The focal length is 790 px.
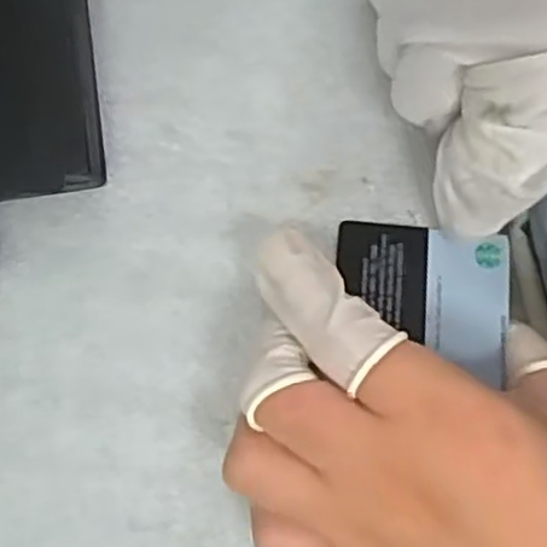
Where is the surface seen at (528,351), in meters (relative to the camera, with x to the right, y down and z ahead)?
(0.075, 0.022, 0.242)

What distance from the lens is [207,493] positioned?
0.241 metres

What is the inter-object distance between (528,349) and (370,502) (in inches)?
2.78

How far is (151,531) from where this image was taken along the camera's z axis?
0.240 m

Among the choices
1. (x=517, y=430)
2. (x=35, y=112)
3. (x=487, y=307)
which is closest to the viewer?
(x=517, y=430)

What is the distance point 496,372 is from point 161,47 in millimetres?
145

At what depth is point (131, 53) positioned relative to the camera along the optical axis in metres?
0.248

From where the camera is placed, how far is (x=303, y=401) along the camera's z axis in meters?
0.206

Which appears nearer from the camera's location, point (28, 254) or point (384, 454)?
point (384, 454)

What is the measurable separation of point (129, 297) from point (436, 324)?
0.094 m

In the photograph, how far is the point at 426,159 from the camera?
9.80 inches

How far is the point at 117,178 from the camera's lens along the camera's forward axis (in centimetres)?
24.5

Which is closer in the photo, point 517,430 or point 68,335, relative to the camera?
point 517,430

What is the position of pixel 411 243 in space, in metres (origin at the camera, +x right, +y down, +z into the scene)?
(0.043, -0.010, 0.251)

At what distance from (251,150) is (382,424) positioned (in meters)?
0.094

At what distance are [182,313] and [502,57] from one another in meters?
0.117

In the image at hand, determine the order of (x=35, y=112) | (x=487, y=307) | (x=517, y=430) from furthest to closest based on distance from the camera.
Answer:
1. (x=487, y=307)
2. (x=35, y=112)
3. (x=517, y=430)

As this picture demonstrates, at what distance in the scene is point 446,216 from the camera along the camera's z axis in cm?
24.0

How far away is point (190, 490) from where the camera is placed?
0.241m

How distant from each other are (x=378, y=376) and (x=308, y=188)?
71 millimetres

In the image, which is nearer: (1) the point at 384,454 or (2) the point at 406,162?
(1) the point at 384,454

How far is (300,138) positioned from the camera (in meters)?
0.250

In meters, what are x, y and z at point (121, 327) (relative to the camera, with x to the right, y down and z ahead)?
(-0.047, 0.016, 0.243)
